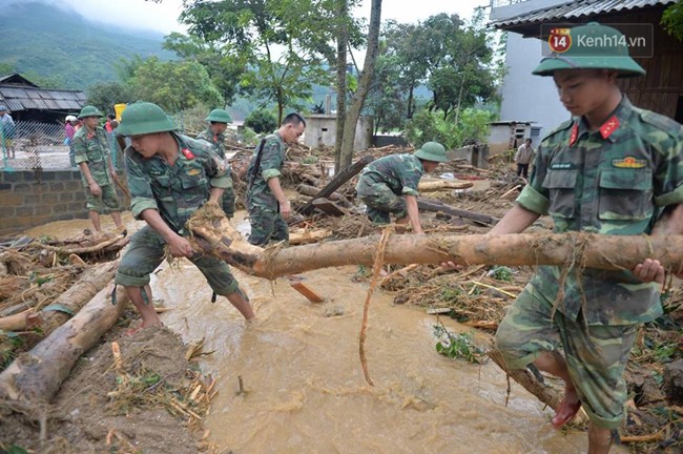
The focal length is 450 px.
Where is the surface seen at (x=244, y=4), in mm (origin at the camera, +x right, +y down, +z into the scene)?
(-7114, -16266, 32969)

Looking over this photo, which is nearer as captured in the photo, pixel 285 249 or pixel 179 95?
pixel 285 249

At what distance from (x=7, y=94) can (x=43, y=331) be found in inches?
982

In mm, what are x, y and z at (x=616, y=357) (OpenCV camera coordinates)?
(1230, 585, 2016)

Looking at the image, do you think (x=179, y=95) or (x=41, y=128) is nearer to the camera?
(x=41, y=128)

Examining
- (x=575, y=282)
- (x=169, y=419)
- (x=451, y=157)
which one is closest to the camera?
(x=575, y=282)

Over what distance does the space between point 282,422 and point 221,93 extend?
108 ft

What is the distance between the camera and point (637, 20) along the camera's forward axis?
25.6ft

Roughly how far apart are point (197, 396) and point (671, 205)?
2.81m

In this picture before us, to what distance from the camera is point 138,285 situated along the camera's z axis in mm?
3455

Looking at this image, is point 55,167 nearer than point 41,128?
Yes

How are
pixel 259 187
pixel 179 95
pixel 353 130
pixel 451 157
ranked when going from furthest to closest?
pixel 179 95, pixel 451 157, pixel 353 130, pixel 259 187

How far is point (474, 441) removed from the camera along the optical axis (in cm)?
253

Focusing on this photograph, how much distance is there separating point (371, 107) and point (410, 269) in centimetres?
2350

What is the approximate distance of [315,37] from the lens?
1224 cm

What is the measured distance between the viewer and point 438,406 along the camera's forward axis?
2854 millimetres

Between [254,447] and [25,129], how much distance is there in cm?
1126

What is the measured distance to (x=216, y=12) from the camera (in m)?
33.2

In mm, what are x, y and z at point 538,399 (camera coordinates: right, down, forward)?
(1233, 1082, 2818)

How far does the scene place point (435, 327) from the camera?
3840mm

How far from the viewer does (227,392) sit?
3.04 m

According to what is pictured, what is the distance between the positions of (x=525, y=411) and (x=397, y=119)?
25830mm

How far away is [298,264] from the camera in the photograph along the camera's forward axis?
2.68m
